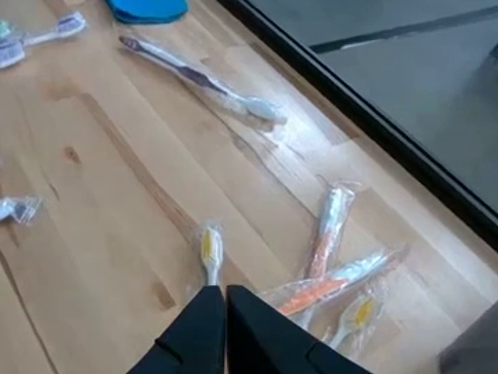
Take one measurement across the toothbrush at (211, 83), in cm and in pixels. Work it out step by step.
Physical span ≈ 19.3 cm
Edge pixels: (119, 37), (286, 121)
Span in pixels = √((286 - 119)² + (121 - 37)²) = 187 px
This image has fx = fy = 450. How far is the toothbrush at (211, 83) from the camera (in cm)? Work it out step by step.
Depth = focal length · physical span / span in pixels = 450 · 19.3 / 187 = 46.4 cm
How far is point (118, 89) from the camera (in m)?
0.425
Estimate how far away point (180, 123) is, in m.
0.412
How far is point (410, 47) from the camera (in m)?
2.465
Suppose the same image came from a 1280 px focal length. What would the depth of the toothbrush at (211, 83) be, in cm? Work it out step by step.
Depth = focal length · physical span / span in pixels = 1280 · 19.3 / 187 = 132.1 cm
